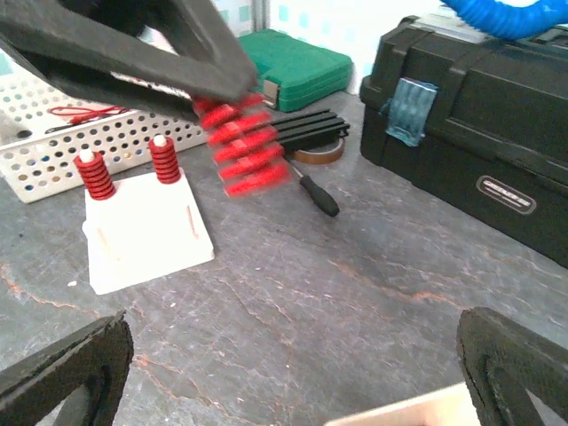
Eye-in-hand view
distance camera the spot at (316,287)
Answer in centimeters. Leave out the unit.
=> 34.6
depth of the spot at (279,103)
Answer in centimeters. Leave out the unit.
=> 58.4
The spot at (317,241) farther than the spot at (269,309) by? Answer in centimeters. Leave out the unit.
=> 6.1
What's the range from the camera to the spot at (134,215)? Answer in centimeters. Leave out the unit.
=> 39.3
